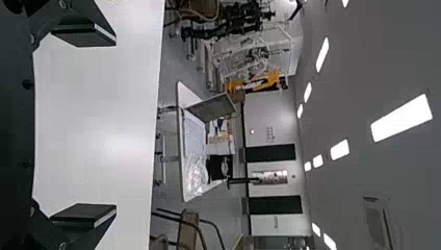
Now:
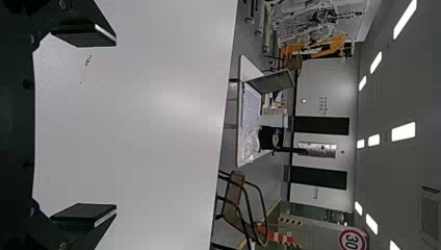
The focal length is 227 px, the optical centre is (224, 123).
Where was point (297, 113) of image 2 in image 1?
[248, 143]
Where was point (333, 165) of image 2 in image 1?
[287, 190]
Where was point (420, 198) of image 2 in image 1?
[366, 210]
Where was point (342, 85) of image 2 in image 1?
[283, 115]
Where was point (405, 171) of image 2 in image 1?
[348, 185]
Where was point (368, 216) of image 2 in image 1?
[326, 235]
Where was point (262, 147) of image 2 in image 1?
[212, 178]
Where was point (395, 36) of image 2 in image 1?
[318, 70]
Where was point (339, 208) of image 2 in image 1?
[299, 233]
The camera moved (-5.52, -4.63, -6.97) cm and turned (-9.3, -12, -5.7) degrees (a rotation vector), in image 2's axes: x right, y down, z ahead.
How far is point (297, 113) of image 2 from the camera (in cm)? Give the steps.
Match in image 1: (248, 143)
Lens distortion: small
Corrected for the turn = (248, 143) rotated by (9.3, 12, 5.7) degrees = (297, 111)
Parallax in y = 111 - 113 = -2 px, too small to triangulate
Estimated depth ≈ 996.8 cm
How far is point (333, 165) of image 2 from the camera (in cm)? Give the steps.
Match in image 1: (287, 190)
Lens distortion: small
Corrected for the turn = (287, 190) rotated by (9.3, 12, 5.7) degrees = (333, 164)
Parallax in y = 164 - 165 = -1 px, too small to triangulate
Estimated depth ≈ 934.4 cm
